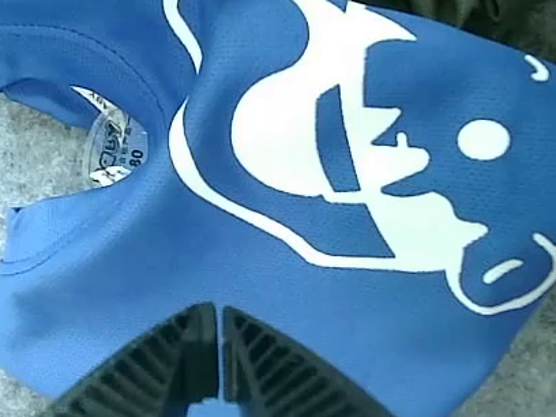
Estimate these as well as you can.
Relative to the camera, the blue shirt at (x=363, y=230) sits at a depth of 7 in.
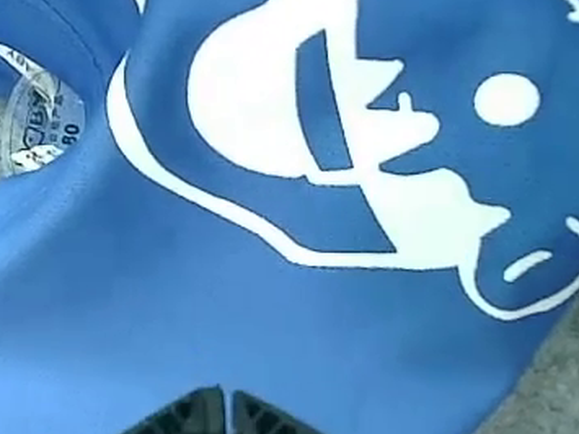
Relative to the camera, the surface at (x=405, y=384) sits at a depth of 7 in.
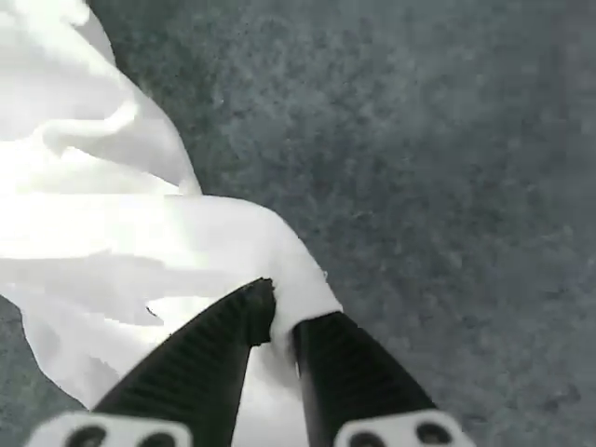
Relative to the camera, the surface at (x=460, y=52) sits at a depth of 9 in.
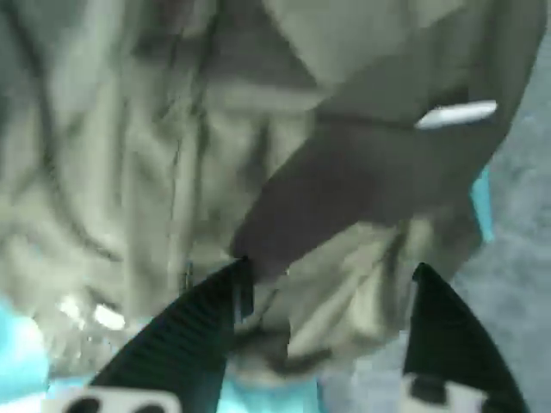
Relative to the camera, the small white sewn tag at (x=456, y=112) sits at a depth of 5 in.
